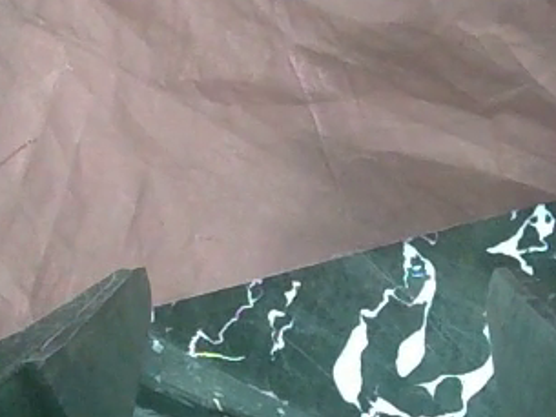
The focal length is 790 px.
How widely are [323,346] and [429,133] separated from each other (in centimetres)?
7.2

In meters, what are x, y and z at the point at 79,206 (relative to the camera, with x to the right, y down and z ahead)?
(-0.058, -0.001, 0.235)

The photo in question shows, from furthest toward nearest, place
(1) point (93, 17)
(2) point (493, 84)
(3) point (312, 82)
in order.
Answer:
(1) point (93, 17) > (3) point (312, 82) > (2) point (493, 84)

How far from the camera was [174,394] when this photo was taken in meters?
0.26

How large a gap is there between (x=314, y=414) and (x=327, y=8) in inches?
4.62

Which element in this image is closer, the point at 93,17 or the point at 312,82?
the point at 312,82

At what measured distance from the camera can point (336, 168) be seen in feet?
0.66

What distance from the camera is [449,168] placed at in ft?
0.61

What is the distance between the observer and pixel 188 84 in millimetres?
213

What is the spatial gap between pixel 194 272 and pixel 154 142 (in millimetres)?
39

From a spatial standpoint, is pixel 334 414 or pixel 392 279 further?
pixel 334 414

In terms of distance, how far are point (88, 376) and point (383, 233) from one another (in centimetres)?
10.3

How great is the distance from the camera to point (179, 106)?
0.22m

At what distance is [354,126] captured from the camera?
195mm

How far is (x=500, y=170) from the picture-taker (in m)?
0.18

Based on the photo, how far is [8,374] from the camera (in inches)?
3.72

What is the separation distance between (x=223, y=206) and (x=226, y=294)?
3.1cm

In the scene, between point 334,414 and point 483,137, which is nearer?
point 483,137

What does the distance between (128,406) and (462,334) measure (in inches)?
3.87

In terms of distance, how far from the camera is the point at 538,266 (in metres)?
0.19

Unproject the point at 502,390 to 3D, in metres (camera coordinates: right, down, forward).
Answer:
(0.040, 0.032, 0.138)

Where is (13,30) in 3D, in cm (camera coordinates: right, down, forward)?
(-7.6, -5.2, 23.3)

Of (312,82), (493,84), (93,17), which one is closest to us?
(493,84)
